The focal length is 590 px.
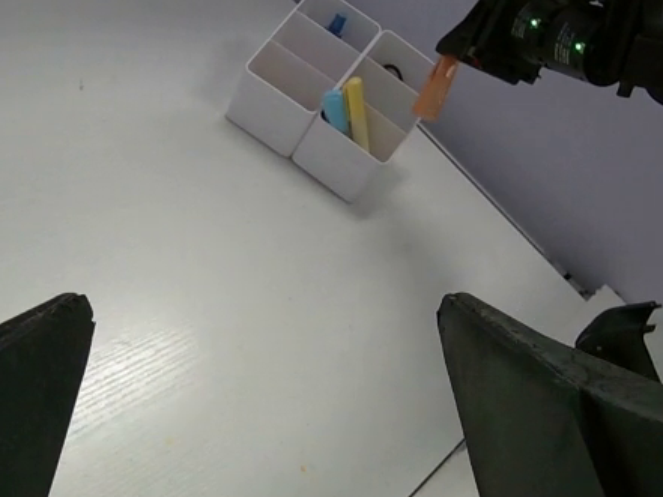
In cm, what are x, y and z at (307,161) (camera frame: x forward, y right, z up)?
(66.8, -2.8, 9.9)

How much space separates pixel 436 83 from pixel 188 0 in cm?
43.7

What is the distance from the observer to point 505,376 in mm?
111

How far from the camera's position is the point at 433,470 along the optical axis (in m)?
0.519

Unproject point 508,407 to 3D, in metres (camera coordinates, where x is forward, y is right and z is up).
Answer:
(0.110, 0.032, -0.029)

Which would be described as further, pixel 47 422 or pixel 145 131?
pixel 145 131

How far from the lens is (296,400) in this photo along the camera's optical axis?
19.29 inches

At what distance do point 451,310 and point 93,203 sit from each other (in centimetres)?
43.6

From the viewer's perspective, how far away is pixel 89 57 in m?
0.621

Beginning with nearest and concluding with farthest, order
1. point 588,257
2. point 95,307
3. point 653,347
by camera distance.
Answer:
point 95,307 < point 653,347 < point 588,257

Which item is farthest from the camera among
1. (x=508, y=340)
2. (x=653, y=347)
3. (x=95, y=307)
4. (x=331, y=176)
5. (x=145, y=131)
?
(x=331, y=176)

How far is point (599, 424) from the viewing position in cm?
7.9

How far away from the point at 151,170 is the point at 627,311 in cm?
46.6

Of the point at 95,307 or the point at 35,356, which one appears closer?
the point at 35,356

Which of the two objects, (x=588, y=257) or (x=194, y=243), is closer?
(x=194, y=243)

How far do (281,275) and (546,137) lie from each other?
47.0 centimetres

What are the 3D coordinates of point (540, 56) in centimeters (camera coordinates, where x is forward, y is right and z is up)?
(49.6, 17.2, 15.9)

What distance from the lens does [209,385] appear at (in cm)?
45.7

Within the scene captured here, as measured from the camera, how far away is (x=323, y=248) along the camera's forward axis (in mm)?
618

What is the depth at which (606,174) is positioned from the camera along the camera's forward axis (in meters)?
0.799

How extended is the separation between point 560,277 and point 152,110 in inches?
22.26

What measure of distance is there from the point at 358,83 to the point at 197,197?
0.673 feet

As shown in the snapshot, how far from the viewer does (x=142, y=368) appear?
1.437 feet
